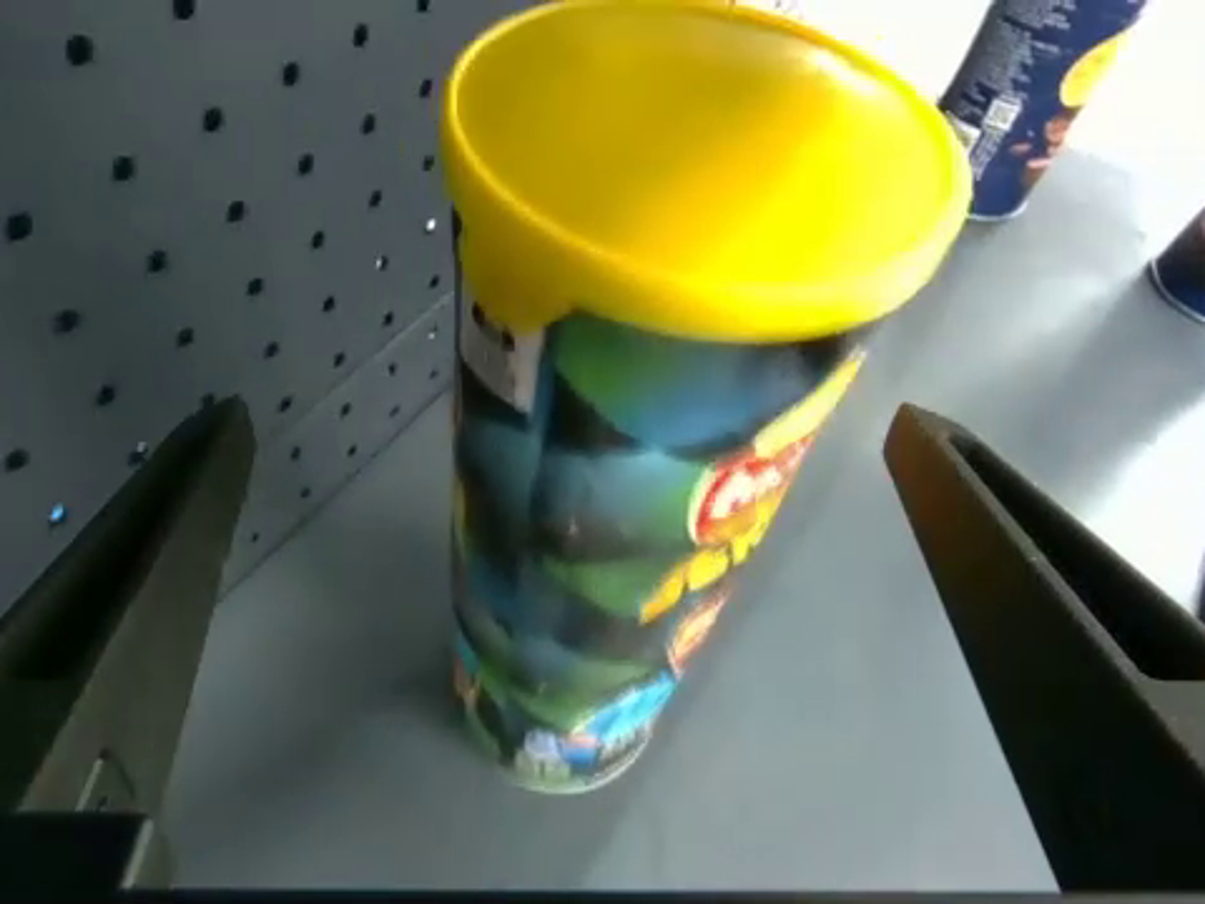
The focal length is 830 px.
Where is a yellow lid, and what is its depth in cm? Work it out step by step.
Position in the image: (711, 179)
Opposite edges: (446, 156), (969, 188)
Apparent span = √((969 - 446)² + (188 - 156)²) = 524 px
Real span ≈ 7.0 cm
Distance = focal length × real span / apparent span = 830 × 7.0 / 524 = 11.1 cm
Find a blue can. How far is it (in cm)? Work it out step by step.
Position in the image: (1048, 41)
Opposite edges: (967, 55), (1073, 118)
Apparent span = √((1073 - 967)² + (118 - 55)²) = 123 px
Real span ≈ 5.9 cm
Distance = focal length × real span / apparent span = 830 × 5.9 / 123 = 39.8 cm
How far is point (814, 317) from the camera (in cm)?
10.0
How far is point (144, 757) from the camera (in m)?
0.090
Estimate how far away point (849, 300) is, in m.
0.100
